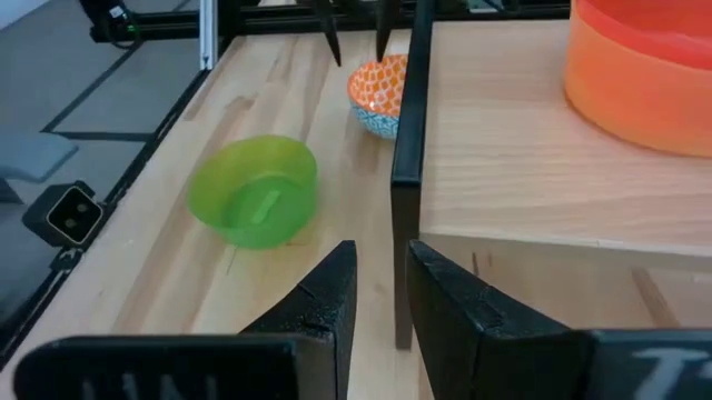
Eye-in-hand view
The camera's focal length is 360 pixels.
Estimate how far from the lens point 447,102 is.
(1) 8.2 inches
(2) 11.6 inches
1
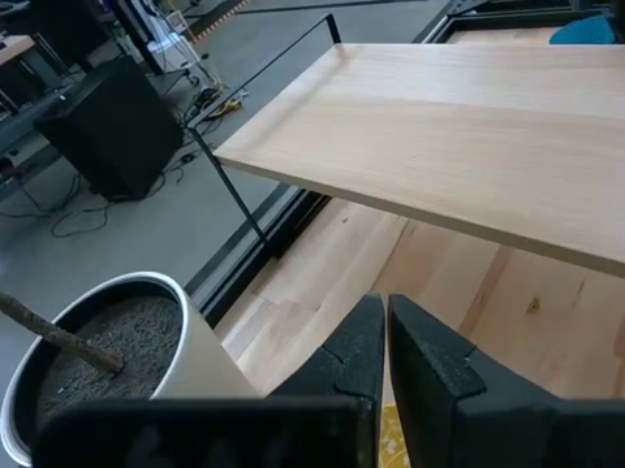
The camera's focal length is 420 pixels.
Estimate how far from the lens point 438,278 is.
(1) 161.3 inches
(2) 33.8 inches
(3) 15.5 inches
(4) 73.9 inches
3
